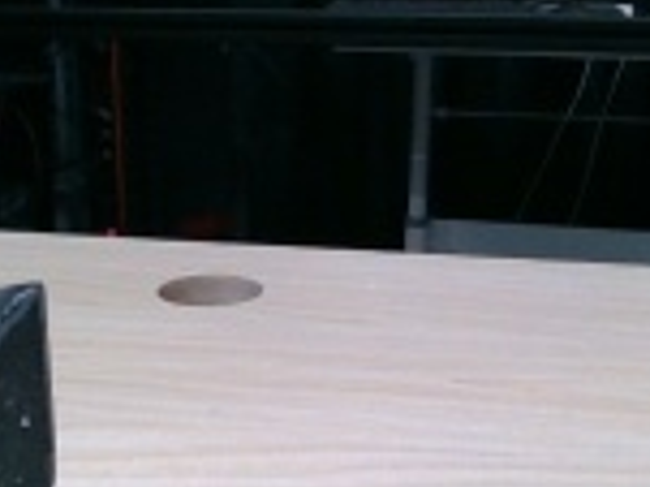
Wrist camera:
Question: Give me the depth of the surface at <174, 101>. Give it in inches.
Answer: 82.6

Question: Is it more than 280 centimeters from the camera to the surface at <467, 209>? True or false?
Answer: false

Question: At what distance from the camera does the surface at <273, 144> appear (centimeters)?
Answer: 214.6

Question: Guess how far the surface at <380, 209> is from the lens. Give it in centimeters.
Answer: 216.4

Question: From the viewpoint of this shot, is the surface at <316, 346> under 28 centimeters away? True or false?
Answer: false

